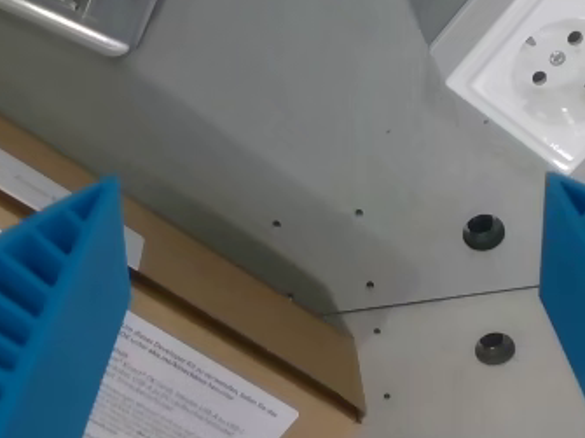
<question>How far does the camera sit from point 203,412? Tell me briefly.</question>
<answer>Roughly 16.9 inches.</answer>
<question>For this image, determine the depth of the white socket near 564,79. Answer in a sentence.</question>
<answer>Its depth is about 15.3 inches.</answer>
<question>Could you estimate how far point 489,313 is from the camera? Tell me briefly.</question>
<answer>About 18.7 inches.</answer>
<question>Could you check if point 472,430 is closer to the camera than 30 inches? Answer yes or no.</question>
<answer>Yes</answer>
<question>Point 269,306 — depth? Tell me briefly.</question>
<answer>Maybe 17.9 inches.</answer>
<question>What's the z-distance of point 199,433 from the camera? Tell me briefly.</question>
<answer>Around 17.1 inches.</answer>
<question>In this picture, how far from the camera is point 543,327? Answer in a sentence.</question>
<answer>That's 18.8 inches.</answer>
<question>Give me the depth of point 51,93. Tell me briefly.</question>
<answer>17.0 inches from the camera.</answer>
